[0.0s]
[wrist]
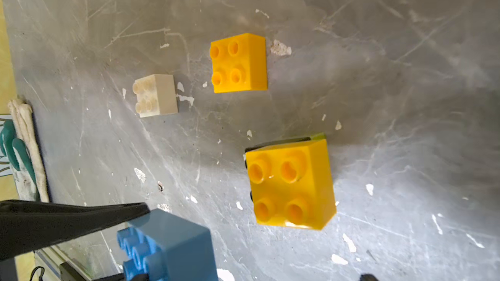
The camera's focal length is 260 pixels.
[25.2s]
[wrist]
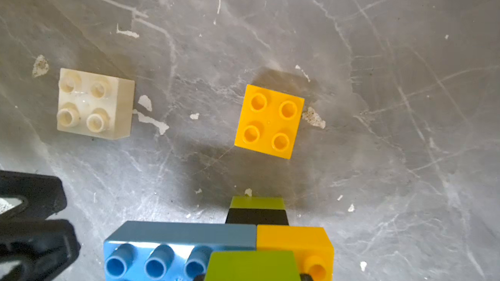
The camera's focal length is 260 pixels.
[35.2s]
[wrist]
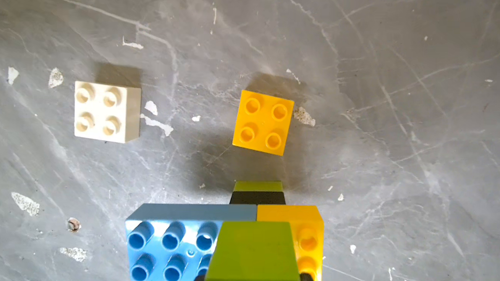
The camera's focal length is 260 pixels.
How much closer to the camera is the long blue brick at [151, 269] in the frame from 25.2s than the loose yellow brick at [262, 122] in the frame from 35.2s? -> 0.030 m
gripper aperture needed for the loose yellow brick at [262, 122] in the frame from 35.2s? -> ~0.028 m
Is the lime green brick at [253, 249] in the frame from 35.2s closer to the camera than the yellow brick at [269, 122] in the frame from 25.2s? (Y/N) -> Y
